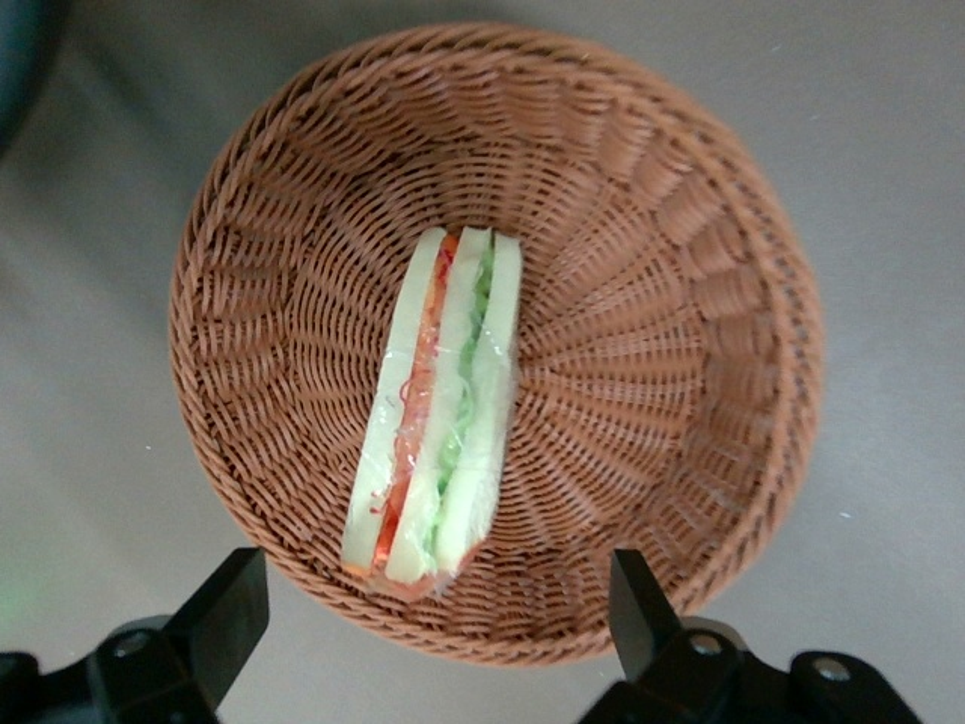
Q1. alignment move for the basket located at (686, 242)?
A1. 0.099 meters right; 0.091 meters up

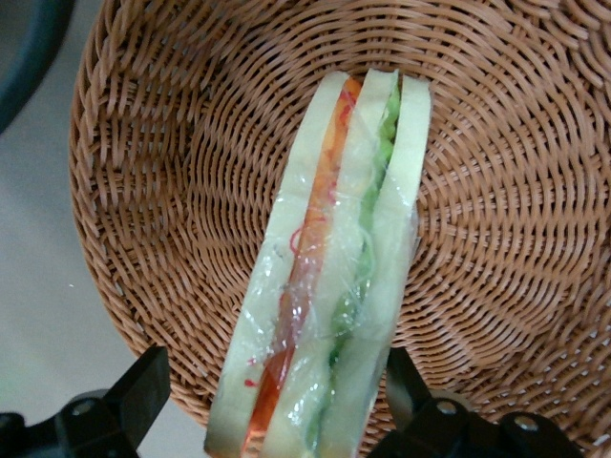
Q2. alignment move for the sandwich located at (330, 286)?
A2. 0.020 meters right; 0.039 meters up

